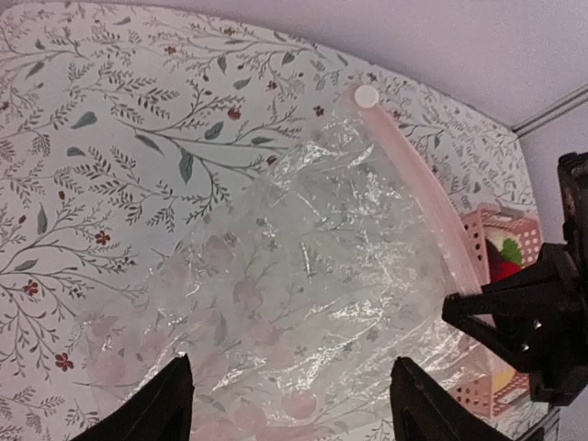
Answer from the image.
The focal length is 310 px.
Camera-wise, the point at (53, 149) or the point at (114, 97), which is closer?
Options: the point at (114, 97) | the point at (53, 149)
the point at (53, 149)
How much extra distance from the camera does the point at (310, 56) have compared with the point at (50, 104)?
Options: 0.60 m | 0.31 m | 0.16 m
0.16 m
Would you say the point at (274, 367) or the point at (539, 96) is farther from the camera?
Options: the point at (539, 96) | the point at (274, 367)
the point at (539, 96)
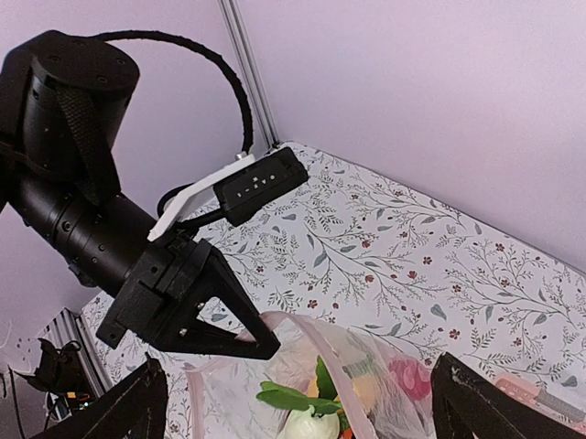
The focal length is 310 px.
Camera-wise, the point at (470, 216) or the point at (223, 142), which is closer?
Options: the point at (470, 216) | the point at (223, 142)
the point at (470, 216)
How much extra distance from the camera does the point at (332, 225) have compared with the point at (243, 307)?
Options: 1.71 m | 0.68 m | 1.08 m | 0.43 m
0.43 m
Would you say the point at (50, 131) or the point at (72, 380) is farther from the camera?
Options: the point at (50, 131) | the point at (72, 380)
the point at (72, 380)
